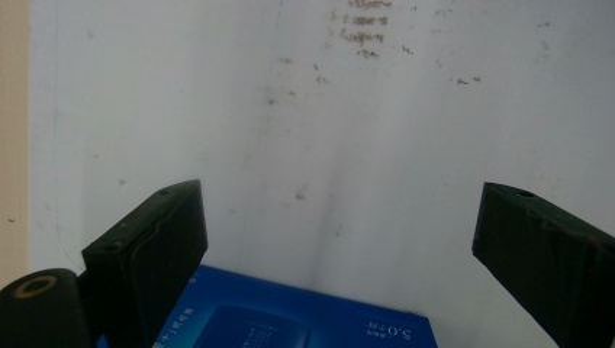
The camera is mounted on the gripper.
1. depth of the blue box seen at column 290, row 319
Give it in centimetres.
That's 22.4 cm.
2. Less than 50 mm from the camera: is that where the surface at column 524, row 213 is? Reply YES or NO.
NO
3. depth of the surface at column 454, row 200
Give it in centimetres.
About 23.5 cm.
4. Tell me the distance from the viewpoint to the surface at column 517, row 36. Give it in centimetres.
The surface at column 517, row 36 sits about 20.9 cm away.
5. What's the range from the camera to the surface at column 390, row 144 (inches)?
Roughly 9.2 in from the viewpoint.
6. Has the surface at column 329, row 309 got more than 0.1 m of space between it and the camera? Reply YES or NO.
YES
